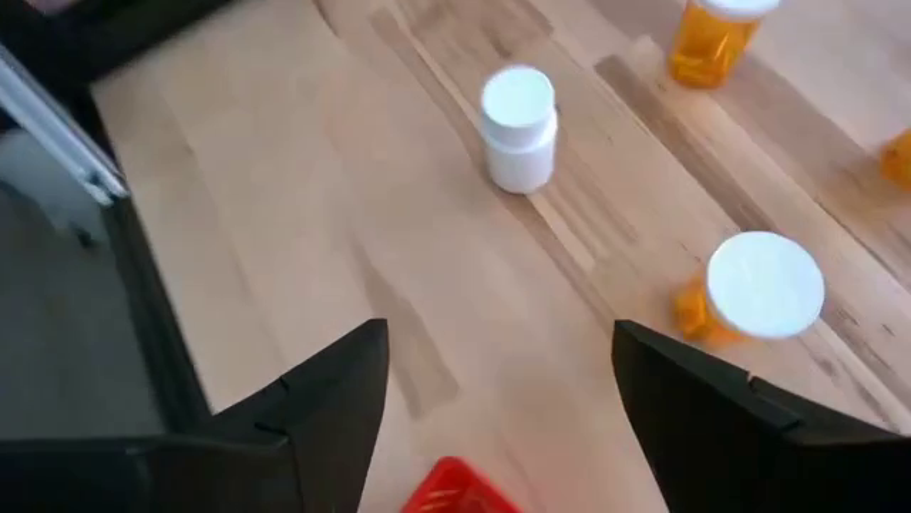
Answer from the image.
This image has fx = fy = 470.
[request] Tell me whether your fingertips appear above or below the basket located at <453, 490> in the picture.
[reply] above
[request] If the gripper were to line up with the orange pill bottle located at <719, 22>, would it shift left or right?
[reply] right
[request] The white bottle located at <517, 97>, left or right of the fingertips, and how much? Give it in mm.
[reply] right by 16 millimeters
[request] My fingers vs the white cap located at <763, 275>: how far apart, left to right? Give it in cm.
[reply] right by 11.3 centimeters
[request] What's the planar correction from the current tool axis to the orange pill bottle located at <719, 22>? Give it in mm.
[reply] right by 125 millimeters, then up by 87 millimeters
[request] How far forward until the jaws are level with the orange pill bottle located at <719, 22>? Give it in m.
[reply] ~0.178 meters
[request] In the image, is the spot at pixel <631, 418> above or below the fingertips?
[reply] below
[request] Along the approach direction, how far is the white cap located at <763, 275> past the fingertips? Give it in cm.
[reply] ~8.0 centimeters
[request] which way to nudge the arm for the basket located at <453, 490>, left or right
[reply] left
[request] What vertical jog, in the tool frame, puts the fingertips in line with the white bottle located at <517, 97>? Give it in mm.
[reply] up by 49 millimeters
